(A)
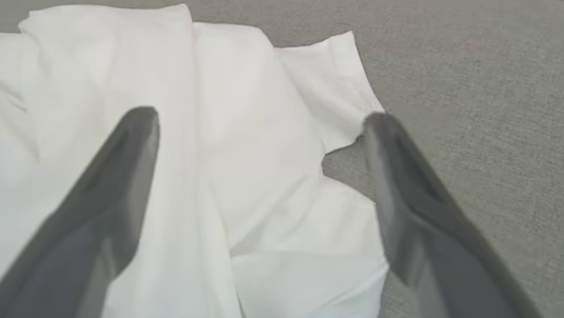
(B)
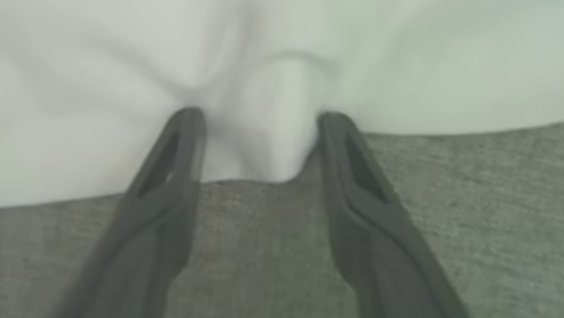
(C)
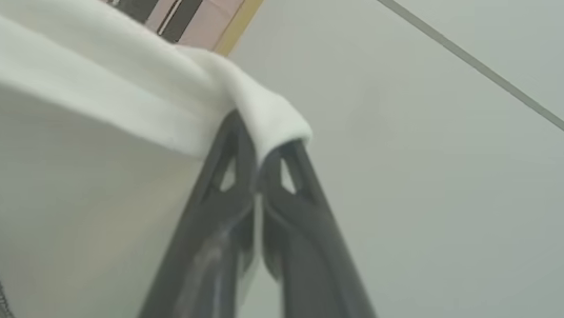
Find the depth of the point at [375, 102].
32.8 inches
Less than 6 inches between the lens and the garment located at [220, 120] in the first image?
no
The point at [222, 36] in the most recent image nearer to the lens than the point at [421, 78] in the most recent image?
yes
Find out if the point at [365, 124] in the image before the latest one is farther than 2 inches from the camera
yes
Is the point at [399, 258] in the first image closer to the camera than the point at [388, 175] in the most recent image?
yes
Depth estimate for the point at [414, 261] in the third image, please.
37.8 inches
